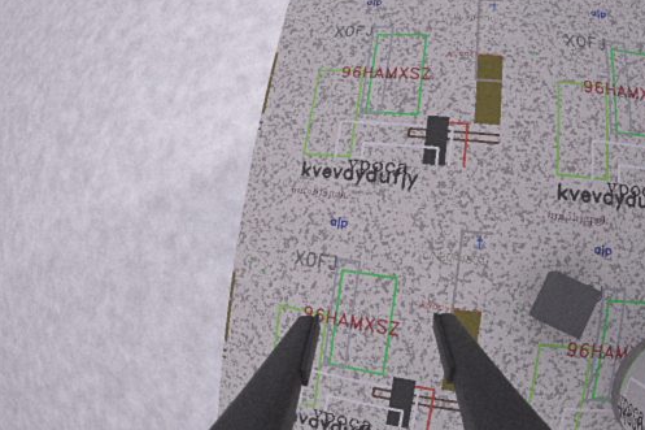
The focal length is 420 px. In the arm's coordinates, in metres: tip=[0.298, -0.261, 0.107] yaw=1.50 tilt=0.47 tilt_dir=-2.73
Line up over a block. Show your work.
Block: pixel (565, 303)
Going straight down, the gripper lands at: (413, 304)
Offset right in the image ≈ 0.085 m
Offset up in the image ≈ -0.002 m
Image right, in the arm's axes = (cos(yaw), sin(yaw)) = (cos(1.50), sin(1.50)) = (0.071, 0.997)
Image up, in the arm's axes = (-sin(yaw), cos(yaw)) = (-0.997, 0.071)
Move = offset right * image right + offset up * image up = 0.085 * (0.071, 0.997) + (-0.002) * (-0.997, 0.071) = (0.008, 0.085) m
Target = tip + move = (0.298, -0.261) + (0.008, 0.085) = (0.306, -0.176) m
Distance to move = sqrt(0.008^2 + 0.085^2) = 0.085 m
Lined up already (within 0.02 m)? 0.085 >= 0.02, so no
